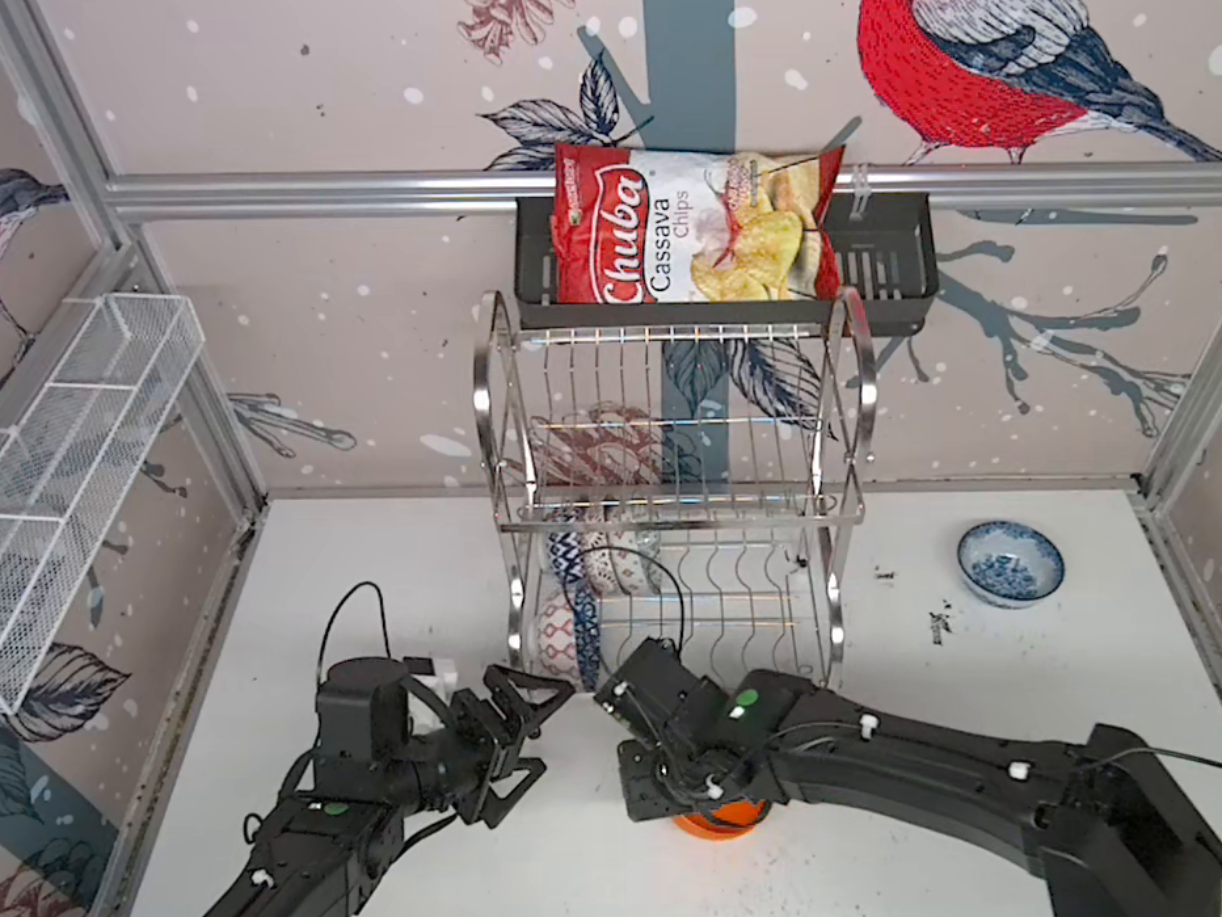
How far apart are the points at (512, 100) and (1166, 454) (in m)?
0.92
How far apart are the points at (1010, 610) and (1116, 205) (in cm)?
44.8
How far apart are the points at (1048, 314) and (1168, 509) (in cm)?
36.3
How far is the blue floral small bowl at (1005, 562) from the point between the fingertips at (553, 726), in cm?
60.8
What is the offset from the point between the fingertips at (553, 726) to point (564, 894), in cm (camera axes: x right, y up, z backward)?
0.4, -16.7, -5.2
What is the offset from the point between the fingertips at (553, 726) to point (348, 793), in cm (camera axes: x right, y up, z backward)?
-12.8, -2.0, 17.1
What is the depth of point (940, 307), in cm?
110.6
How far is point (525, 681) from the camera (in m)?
0.80
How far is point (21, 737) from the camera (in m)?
0.85
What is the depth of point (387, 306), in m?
1.10
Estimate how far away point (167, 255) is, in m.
1.04
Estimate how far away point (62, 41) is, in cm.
86.6
